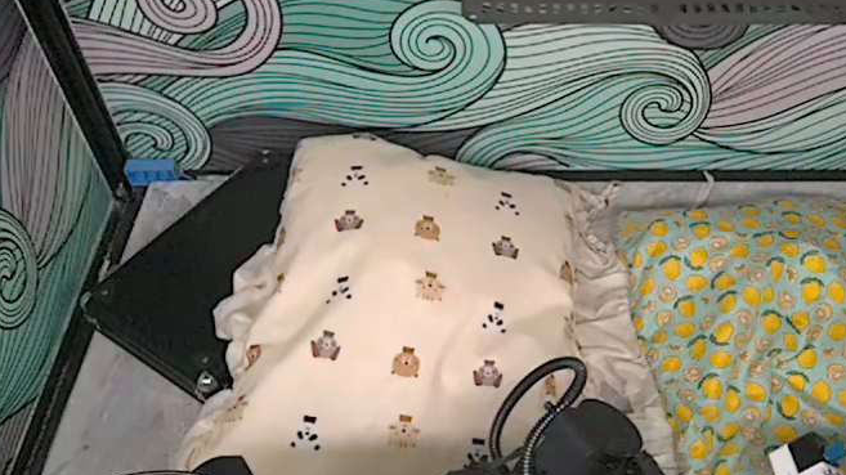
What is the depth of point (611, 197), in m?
1.200
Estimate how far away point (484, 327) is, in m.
0.950
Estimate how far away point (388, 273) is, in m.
0.936
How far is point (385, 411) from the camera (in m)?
0.909
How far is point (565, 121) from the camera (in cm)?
121.8
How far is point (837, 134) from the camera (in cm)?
123.9
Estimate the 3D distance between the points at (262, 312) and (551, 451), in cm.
39.2
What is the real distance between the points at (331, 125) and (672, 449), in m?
0.621
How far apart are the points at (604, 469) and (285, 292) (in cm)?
40.7
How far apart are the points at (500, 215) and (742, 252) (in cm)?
26.5
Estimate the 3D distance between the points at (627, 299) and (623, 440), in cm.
36.7
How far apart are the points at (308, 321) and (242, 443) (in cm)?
13.1
